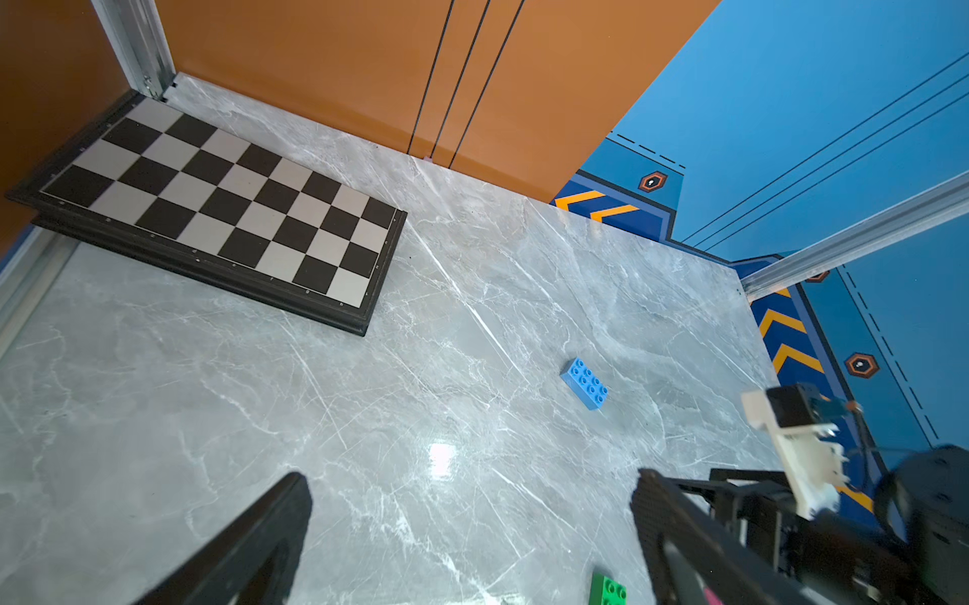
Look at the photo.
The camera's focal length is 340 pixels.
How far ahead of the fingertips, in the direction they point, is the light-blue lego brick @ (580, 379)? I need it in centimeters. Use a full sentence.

In the pointing direction, the distance still to close between the jaws and the light-blue lego brick @ (580, 379) is 31cm.

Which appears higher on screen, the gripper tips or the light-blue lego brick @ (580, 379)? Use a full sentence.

In the photo, the light-blue lego brick @ (580, 379) appears higher than the gripper tips.

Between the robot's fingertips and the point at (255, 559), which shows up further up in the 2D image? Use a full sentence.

In the 2D image, the robot's fingertips appear further up.

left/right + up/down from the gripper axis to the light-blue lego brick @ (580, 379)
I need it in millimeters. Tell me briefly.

You'd move 149mm right and 221mm down.

